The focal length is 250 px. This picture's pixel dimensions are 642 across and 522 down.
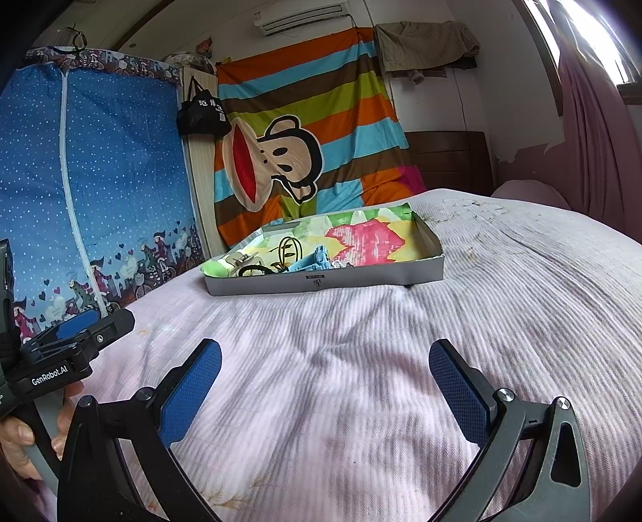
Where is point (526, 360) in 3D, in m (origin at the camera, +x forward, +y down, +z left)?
(0.125, 0.065, -0.148)

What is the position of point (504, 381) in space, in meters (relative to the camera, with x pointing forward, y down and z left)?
(0.124, 0.077, -0.126)

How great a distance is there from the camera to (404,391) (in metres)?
0.159

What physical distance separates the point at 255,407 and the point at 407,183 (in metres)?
1.497

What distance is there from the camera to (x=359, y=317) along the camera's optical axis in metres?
0.247

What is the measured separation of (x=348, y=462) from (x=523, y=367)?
0.445 ft

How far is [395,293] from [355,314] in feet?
0.174

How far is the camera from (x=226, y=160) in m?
1.435

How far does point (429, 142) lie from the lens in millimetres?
1439

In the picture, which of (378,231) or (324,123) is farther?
(324,123)

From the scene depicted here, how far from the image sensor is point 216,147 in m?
1.418

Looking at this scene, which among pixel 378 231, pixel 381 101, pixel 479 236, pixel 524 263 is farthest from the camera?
pixel 381 101

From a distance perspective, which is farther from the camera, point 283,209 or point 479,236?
point 283,209

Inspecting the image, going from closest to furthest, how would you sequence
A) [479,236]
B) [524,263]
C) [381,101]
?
[524,263]
[479,236]
[381,101]

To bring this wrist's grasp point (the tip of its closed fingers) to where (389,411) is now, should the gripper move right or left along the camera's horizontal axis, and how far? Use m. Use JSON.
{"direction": "right", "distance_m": 0.045}

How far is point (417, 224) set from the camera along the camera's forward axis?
450 millimetres

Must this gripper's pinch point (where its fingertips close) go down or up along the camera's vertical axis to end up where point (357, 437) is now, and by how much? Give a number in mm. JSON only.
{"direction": "down", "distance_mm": 71}

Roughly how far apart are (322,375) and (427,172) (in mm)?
1683

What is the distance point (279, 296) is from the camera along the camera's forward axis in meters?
0.321

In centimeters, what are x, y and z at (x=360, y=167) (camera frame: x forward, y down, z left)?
(142.5, -64.1, -23.4)

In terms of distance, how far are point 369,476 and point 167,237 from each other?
121.0 centimetres

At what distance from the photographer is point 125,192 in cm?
76.4

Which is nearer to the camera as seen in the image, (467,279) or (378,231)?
(467,279)

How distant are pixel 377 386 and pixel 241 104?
6.286ft

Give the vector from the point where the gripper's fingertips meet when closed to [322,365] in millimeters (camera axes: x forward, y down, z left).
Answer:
(76, 46, 1)

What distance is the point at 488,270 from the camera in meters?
0.240

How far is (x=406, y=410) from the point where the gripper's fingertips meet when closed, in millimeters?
82
